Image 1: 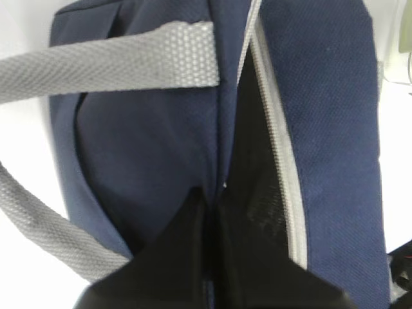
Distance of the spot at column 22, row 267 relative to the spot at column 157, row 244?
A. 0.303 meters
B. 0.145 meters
A
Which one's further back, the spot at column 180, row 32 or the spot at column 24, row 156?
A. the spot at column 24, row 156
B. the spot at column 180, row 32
A
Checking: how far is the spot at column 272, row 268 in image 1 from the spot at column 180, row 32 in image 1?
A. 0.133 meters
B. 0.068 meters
B
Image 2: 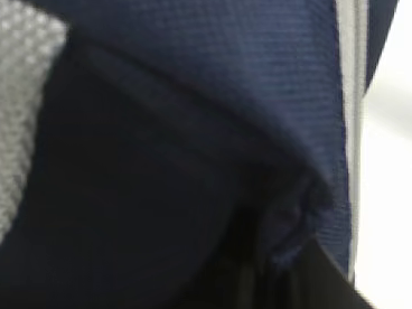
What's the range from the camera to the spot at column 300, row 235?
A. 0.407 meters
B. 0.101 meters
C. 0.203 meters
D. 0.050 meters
B
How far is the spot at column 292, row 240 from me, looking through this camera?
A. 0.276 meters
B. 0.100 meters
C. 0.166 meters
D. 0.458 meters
B
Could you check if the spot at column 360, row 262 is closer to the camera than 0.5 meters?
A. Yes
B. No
A
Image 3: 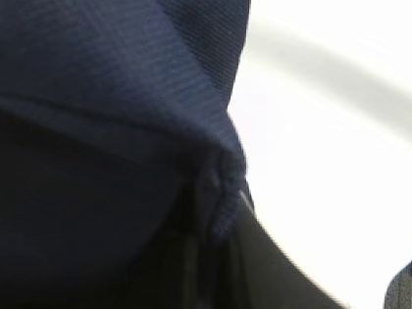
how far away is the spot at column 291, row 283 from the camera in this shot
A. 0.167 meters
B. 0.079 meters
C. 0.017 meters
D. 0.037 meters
B
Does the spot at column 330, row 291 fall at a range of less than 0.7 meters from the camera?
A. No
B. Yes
B
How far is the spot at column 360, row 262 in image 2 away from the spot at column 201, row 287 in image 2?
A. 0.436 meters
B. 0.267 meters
B
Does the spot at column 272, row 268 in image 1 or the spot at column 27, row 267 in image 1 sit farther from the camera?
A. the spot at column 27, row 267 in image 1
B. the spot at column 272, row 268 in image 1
A
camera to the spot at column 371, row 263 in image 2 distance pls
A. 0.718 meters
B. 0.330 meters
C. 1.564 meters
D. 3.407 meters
B
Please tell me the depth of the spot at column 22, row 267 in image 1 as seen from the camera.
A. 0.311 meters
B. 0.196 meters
A
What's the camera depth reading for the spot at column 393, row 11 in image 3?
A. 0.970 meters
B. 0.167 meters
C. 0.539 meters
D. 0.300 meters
C
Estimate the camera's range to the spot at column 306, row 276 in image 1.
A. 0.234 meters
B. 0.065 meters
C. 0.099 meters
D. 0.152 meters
B
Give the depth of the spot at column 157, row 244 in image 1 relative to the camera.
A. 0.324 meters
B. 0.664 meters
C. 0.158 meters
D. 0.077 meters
D
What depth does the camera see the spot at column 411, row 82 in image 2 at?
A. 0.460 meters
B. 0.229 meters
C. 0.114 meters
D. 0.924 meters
A
